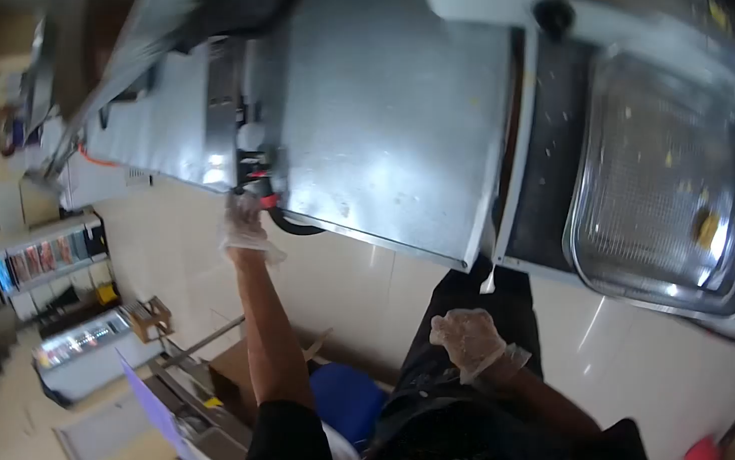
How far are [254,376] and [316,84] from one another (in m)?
0.42

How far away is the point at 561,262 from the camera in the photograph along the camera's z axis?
0.34 metres

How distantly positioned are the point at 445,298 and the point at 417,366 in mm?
287

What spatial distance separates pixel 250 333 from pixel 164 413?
1.06m

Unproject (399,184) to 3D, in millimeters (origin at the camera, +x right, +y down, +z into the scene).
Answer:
(42, -59, 398)

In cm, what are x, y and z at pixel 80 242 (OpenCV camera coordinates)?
(-312.1, 18.0, 229.4)

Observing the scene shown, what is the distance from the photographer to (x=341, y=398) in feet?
3.46

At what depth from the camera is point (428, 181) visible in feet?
1.25

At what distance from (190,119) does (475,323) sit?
2.015 ft

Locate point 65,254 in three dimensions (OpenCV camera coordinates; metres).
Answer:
(-3.203, 0.308, 2.097)

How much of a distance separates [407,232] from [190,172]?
0.46 metres

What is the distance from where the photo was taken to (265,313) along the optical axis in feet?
1.36

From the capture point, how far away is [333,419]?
3.177 feet

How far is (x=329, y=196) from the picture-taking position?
45.1 cm

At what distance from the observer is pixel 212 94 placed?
41.2 cm

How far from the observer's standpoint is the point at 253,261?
0.44 metres

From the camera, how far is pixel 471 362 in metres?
0.36

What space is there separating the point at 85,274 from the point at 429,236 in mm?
3730
